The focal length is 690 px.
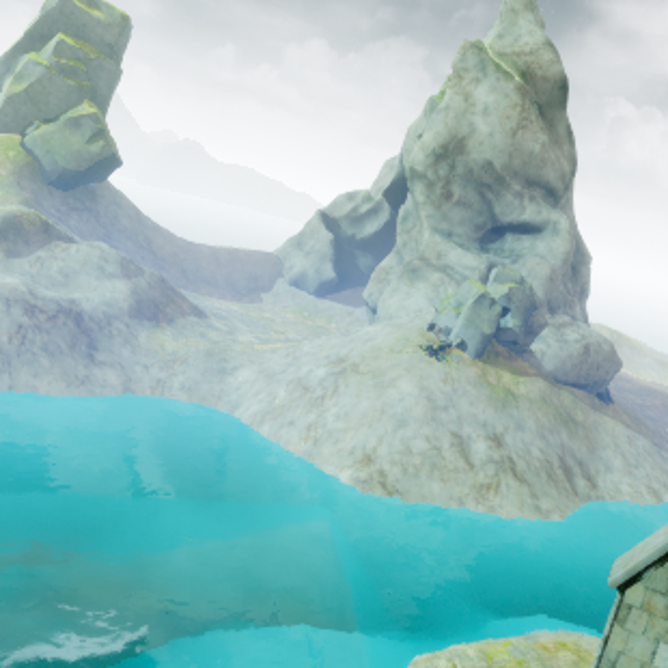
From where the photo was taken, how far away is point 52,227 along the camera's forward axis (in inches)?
2014

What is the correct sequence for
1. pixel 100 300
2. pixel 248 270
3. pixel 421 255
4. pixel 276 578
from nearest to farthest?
pixel 276 578 → pixel 100 300 → pixel 421 255 → pixel 248 270

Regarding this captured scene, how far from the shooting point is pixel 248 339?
5310cm

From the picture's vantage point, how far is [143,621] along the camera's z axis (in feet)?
94.6

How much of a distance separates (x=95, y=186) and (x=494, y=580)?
171 ft

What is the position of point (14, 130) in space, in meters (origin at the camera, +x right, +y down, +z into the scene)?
(-27.02, -17.00, 66.02)

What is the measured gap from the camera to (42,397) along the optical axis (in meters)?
39.9

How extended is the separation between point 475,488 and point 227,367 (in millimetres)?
18447

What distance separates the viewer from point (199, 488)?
37824mm

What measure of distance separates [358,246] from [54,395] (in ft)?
125

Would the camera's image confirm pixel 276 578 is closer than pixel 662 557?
No

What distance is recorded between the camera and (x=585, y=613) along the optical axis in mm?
33098

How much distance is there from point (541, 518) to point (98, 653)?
22.4m

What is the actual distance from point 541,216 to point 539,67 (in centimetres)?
1117

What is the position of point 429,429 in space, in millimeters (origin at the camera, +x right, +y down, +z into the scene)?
(5445, 5449, 37800)

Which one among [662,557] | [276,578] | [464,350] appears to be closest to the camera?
[662,557]

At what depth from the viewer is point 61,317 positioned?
43.9m

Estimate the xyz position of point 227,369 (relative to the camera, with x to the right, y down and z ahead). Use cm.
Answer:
(-665, 252, 4575)

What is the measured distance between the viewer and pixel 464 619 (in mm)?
28594

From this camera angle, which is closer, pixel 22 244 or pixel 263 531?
pixel 263 531

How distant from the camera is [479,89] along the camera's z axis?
53.1 metres

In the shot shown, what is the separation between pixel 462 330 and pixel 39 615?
27.5m

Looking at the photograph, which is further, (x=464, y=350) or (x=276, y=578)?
(x=464, y=350)
